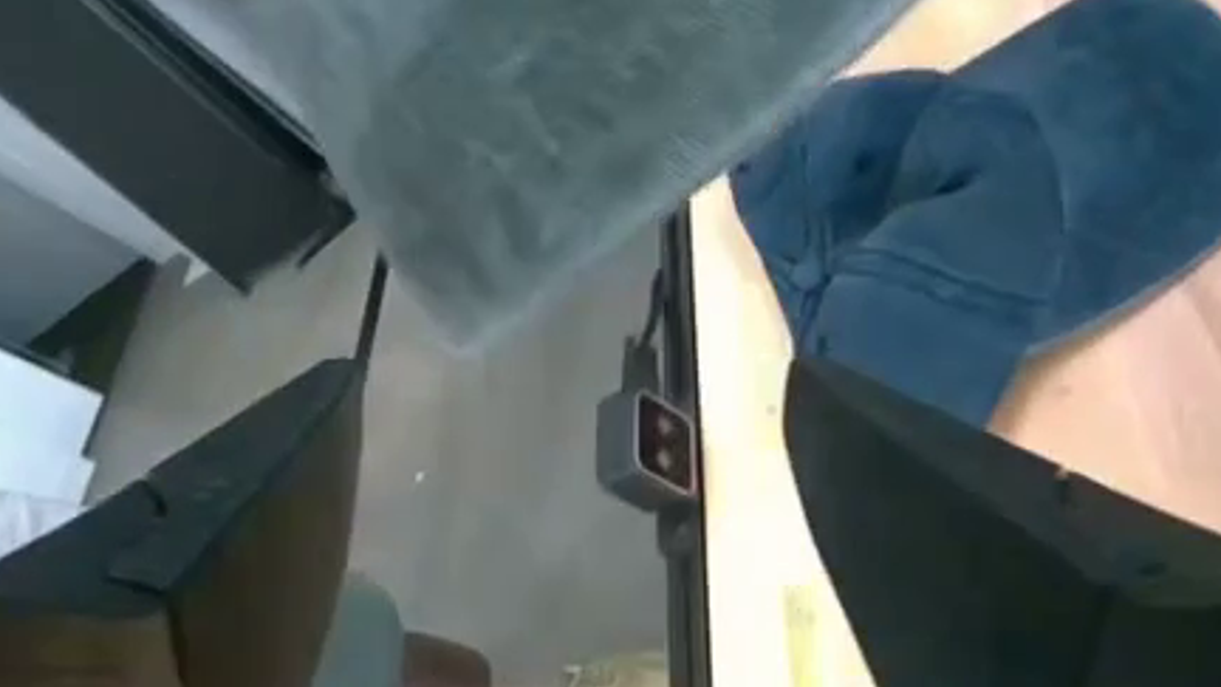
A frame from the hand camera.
The hat at (982,202) measures 12.8 cm across.
